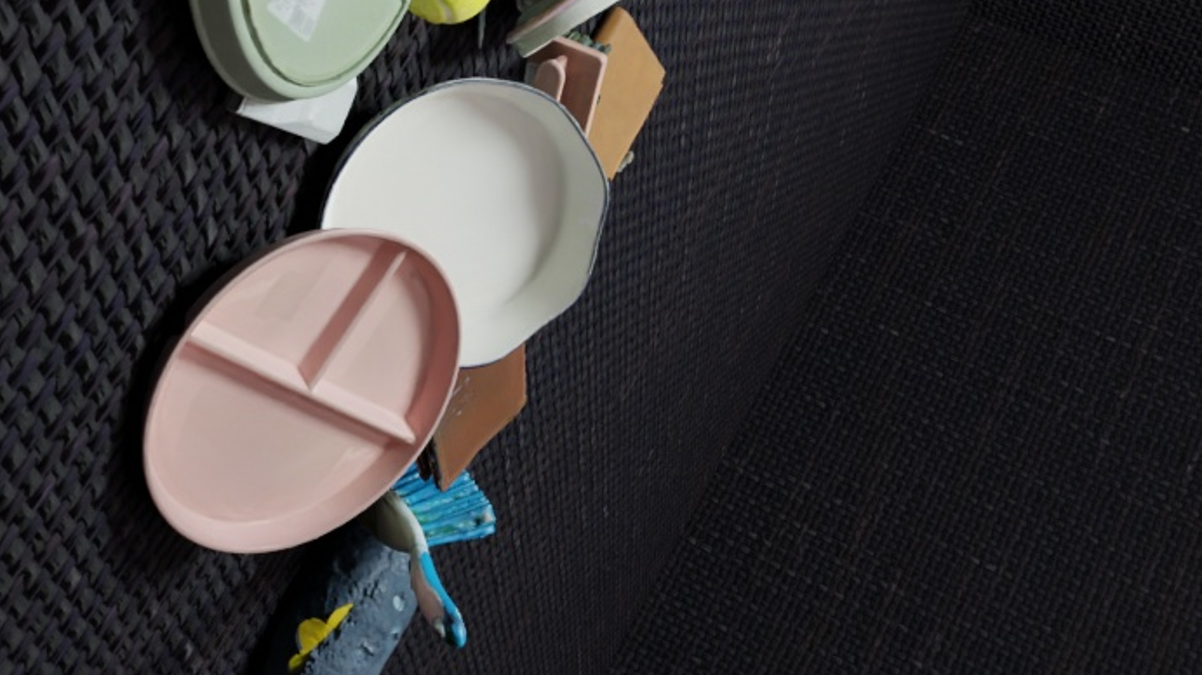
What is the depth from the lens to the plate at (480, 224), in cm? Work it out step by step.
Opposite edges: (379, 114), (573, 305)
Physical size across the view ~ 18.0 cm
Size in pixels = sqrt((573 - 379)**2 + (305 - 114)**2) = 272 px
Focal length ~ 1600 px
Depth = focal length * physical size / size in pixels = 1600 * 18.0 / 272 = 105.9 cm
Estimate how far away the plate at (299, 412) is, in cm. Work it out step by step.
Opposite edges: (299, 235), (299, 546)
Physical size across the view ~ 19.3 cm
Size in pixels = 546 - 235 = 311 px
Depth = focal length * physical size / size in pixels = 1600 * 19.3 / 311 = 99.3 cm
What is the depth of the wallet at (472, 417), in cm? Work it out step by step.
Opposite edges: (526, 351), (419, 462)
Physical size across the view ~ 11.2 cm
Size in pixels = sqrt((526 - 419)**2 + (462 - 351)**2) = 154 px
Depth = focal length * physical size / size in pixels = 1600 * 11.2 / 154 = 116.4 cm
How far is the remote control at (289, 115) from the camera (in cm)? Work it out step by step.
Opposite edges: (236, 113), (357, 93)
Physical size across the view ~ 7.0 cm
Size in pixels = sqrt((357 - 236)**2 + (113 - 93)**2) = 123 px
Depth = focal length * physical size / size in pixels = 1600 * 7.0 / 123 = 91.1 cm
